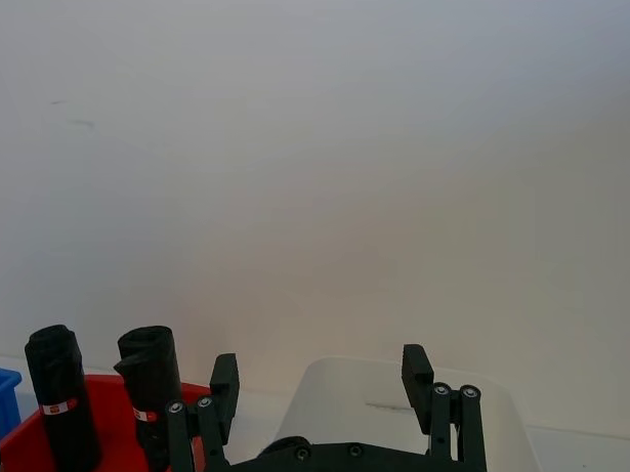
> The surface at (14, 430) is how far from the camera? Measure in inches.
About 14.9 in.
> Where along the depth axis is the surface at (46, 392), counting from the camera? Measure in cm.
About 36.6 cm.
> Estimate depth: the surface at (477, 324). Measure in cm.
About 45.6 cm.
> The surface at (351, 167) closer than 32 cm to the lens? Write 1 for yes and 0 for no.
0
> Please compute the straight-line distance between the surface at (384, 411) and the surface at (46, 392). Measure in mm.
About 327 mm.
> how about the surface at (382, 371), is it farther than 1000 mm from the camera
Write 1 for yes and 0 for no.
0
